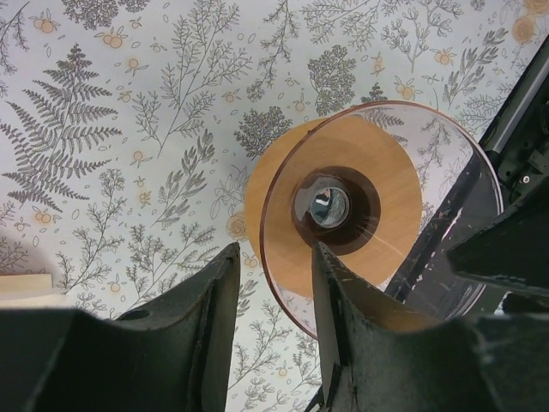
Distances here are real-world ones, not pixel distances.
Q1. How far is point (x=7, y=111) to point (x=368, y=33)?
A1. Around 0.363 meters.

Q2. Give me the depth of point (x=31, y=146).
A2. I'd estimate 0.314 meters.

Q3. Give me the depth of point (x=140, y=26).
A3. Looks like 0.319 meters.

Q4. At what distance from the camera does point (x=7, y=111) appear?
A4. I'd estimate 0.309 meters.

Q5. Point (x=167, y=196) — depth?
A5. Its depth is about 0.338 meters.

